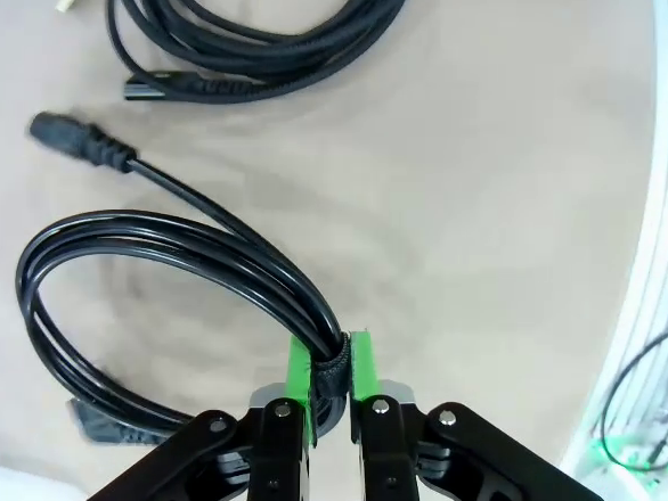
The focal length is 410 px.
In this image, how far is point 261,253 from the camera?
0.14 metres

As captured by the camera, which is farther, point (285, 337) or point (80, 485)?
point (80, 485)

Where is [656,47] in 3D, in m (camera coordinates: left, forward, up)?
(-0.175, 0.154, 0.111)

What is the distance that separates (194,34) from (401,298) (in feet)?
0.50

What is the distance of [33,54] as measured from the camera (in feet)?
0.52

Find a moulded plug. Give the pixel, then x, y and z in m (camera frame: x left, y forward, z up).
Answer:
[79,145], at (0.120, 0.165, 0.050)

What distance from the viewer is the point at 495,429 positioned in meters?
0.09

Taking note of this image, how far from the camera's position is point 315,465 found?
0.759ft

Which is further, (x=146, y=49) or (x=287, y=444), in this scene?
(x=146, y=49)

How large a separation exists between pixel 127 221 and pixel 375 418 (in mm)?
106

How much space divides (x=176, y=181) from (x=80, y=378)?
108 mm

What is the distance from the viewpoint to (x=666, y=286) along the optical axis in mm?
353

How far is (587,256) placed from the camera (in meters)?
0.19

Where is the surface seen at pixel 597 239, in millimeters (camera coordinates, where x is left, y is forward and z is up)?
(-139, 187, 6)

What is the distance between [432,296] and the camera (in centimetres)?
19.7

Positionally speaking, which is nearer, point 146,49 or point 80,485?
point 146,49

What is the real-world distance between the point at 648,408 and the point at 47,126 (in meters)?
0.66

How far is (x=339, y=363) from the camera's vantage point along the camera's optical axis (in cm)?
13.8
